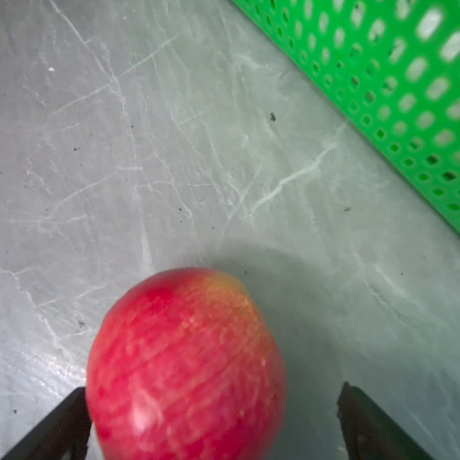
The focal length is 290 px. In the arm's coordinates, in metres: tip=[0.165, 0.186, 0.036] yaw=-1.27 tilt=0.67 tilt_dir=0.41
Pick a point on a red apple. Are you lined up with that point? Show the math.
Red apple: at (186, 370)
Where the gripper would land if it went straight down: (218, 403)
Offset right in the picture: about -0.005 m
Offset up in the picture: about 0.016 m
Picture right, in the arm's axes = (cos(yaw), sin(yaw)) = (cos(-1.27), sin(-1.27)) = (0.296, -0.955)
Picture up, in the arm's axes = (-sin(yaw), cos(yaw)) = (0.955, 0.296)
Move = offset right * picture right + offset up * picture up = -0.005 * (0.296, -0.955) + 0.016 * (0.955, 0.296) = (0.014, 0.010) m
New position = tip + move = (0.165, 0.186) + (0.014, 0.010) = (0.179, 0.196) m
Length of the move = sqrt(0.014^2 + 0.010^2) = 0.017 m
Lined up (within 0.02 m)? 0.017 < 0.02, so yes
